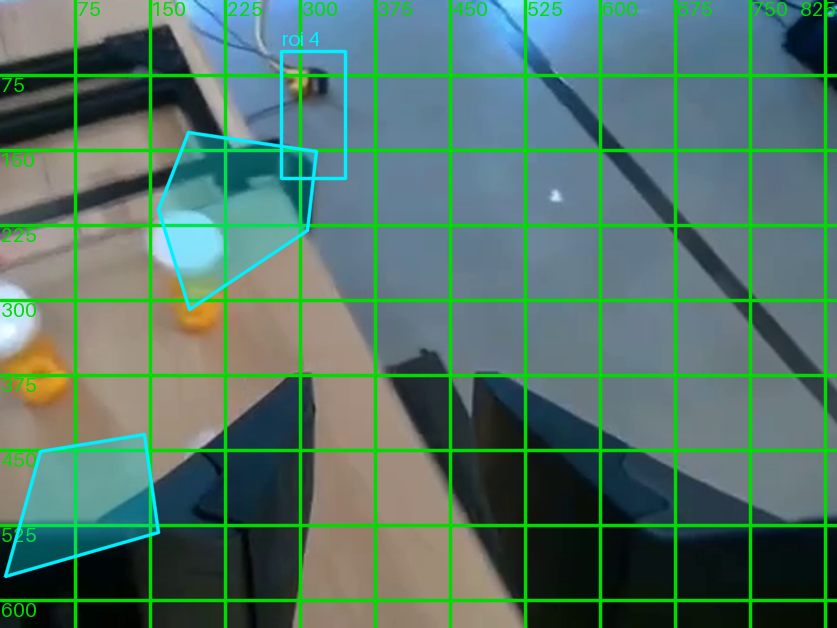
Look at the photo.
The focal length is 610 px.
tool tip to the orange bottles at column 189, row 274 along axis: 4.7 in
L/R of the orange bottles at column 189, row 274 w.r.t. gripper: Left
